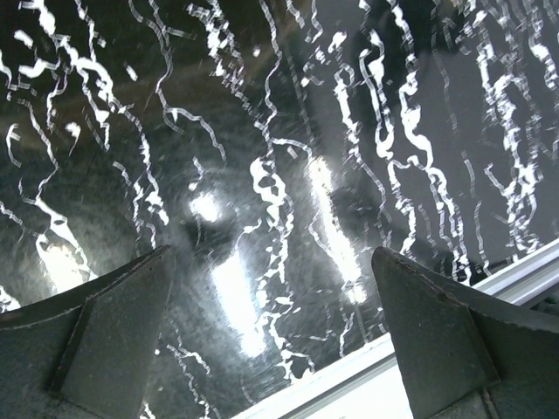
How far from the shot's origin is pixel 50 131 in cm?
23.7

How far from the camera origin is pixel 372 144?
0.331 m

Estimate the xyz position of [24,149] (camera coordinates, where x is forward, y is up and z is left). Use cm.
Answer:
(23.2, 4.3, 17.7)

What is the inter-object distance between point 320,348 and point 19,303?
24.2 cm

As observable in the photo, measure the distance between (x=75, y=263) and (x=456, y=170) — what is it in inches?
14.63

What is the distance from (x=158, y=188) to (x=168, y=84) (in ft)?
0.270

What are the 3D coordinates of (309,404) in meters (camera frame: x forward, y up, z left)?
(0.314, -0.179, -0.027)

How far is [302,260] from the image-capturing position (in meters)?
0.307

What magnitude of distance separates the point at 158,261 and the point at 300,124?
21.1 cm

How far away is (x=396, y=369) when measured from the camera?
0.349 metres

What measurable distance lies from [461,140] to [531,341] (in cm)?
36.4

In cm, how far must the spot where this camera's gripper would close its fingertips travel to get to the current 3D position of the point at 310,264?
16.6

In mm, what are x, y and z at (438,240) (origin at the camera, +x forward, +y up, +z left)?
(362, -30, -168)

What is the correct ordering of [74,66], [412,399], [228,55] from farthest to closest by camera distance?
[228,55] > [74,66] > [412,399]

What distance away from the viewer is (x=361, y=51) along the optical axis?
1.063 feet

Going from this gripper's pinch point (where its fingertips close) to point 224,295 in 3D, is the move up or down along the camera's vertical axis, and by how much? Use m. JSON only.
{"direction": "down", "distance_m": 0.050}

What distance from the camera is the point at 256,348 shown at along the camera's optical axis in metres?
0.294

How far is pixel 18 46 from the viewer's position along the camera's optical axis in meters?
0.230

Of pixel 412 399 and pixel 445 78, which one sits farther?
pixel 445 78

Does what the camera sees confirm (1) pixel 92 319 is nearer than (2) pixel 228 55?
Yes

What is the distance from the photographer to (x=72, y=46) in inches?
9.48

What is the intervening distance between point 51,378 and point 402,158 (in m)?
0.335

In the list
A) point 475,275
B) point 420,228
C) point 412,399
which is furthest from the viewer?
point 475,275

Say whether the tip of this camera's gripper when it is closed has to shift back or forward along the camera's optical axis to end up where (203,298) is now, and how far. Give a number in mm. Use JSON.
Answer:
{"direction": "forward", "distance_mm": 128}

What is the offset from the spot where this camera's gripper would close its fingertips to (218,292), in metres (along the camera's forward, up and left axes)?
(0.132, -0.047, 0.049)

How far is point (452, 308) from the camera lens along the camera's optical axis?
84 mm
